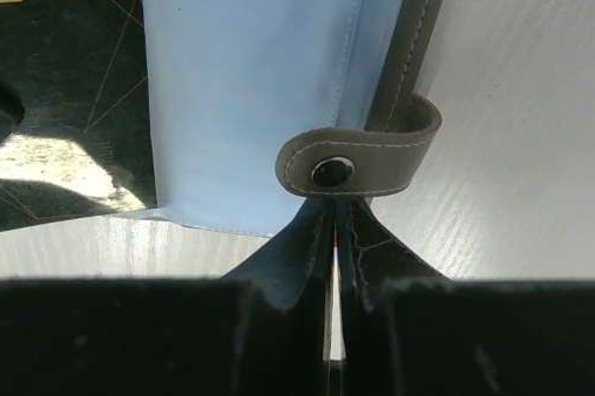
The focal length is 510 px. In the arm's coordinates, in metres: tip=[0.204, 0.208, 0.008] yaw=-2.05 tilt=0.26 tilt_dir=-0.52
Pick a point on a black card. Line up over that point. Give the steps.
Black card: pixel (0, 5)
Where the gripper would land: (333, 174)
Offset right in the image ≈ -0.068 m
Offset up in the image ≈ 0.062 m
Image right, in the arm's axes = (cos(yaw), sin(yaw)) = (cos(-2.05), sin(-2.05)) = (-0.461, -0.887)
Image up, in the arm's axes = (-sin(yaw), cos(yaw)) = (0.887, -0.461)
Move = offset right × image right + offset up × image up = -0.068 × (-0.461, -0.887) + 0.062 × (0.887, -0.461) = (0.086, 0.032) m
Target = tip + move = (0.204, 0.208) + (0.086, 0.032) = (0.290, 0.240) m
Distance to move = √(0.086² + 0.032²) = 0.092 m
Lined up before moving (within 0.02 m)? 0.092 ≥ 0.02, so no
